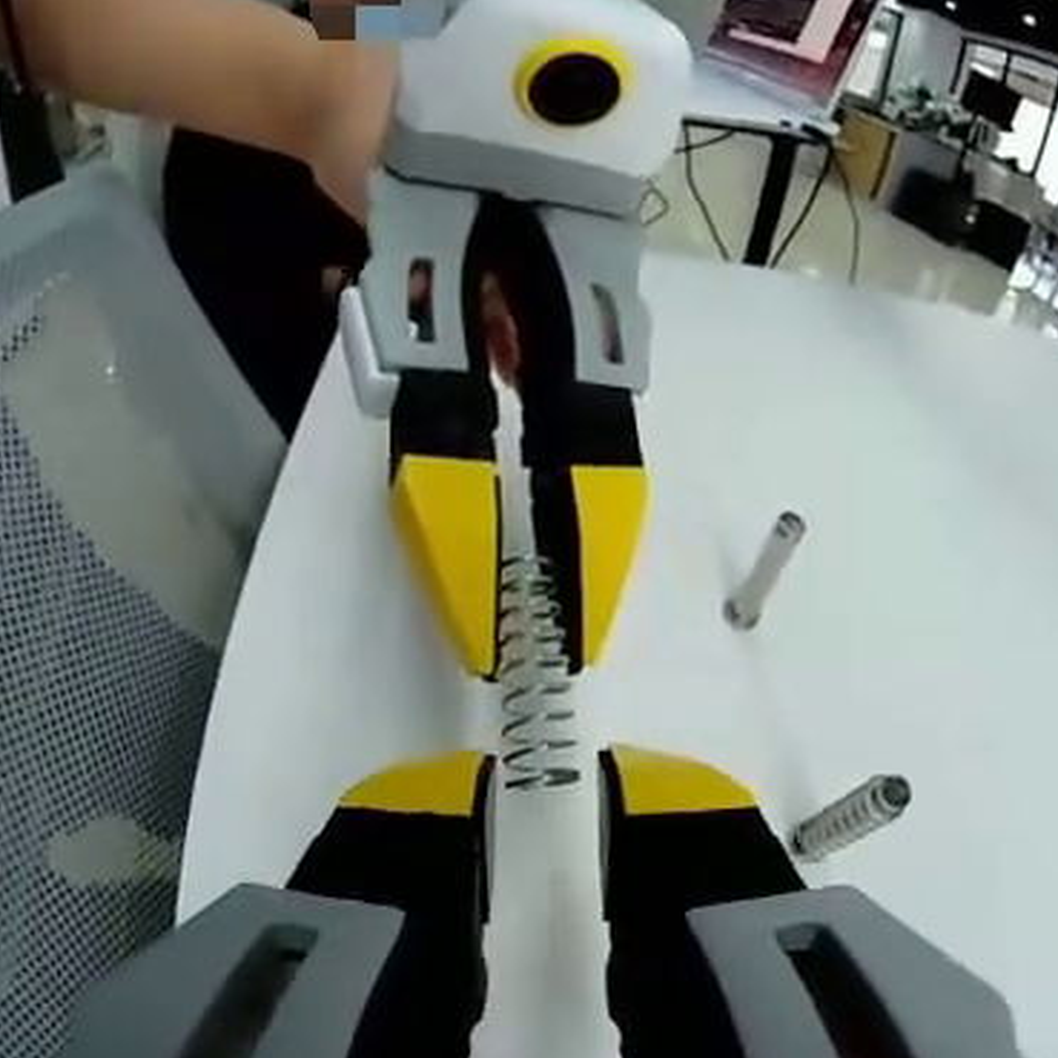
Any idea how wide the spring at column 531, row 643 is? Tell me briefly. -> Around 1.5 cm across.
